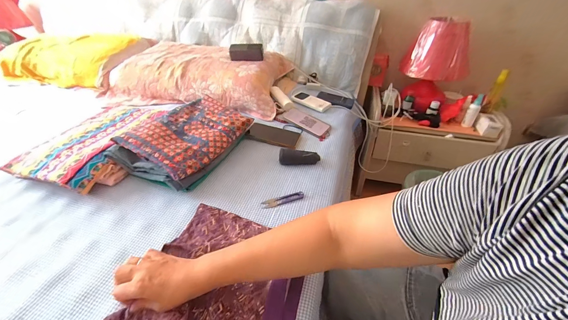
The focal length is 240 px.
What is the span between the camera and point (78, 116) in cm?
90.1

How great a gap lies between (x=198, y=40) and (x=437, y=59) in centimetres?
105.3

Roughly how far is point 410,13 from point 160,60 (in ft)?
3.590

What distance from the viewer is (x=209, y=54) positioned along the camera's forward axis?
993mm

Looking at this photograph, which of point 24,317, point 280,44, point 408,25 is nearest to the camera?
point 24,317

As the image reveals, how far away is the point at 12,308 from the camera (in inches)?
14.94

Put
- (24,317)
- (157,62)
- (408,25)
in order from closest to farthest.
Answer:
(24,317) → (157,62) → (408,25)

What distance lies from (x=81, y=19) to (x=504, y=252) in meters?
1.913

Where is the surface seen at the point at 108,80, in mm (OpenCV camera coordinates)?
(-690, -313, 965)

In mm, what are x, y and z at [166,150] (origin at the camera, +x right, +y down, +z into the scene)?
(-276, -22, 575)

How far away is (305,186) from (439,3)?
1039mm

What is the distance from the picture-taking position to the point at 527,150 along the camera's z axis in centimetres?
22.4

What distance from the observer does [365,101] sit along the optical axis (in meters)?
1.153

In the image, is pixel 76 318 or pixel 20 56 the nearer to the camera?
pixel 76 318

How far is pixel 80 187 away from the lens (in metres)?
0.537

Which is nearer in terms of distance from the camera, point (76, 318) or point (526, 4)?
point (76, 318)

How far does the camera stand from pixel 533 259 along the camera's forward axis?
0.628 feet

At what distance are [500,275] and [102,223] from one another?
24.94 inches

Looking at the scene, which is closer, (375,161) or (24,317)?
(24,317)

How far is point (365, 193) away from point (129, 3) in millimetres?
1542

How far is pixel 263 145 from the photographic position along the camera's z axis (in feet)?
2.422

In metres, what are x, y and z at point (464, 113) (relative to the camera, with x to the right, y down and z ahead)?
(0.730, -0.188, 0.988)

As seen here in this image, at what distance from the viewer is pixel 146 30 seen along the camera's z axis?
124.1 centimetres
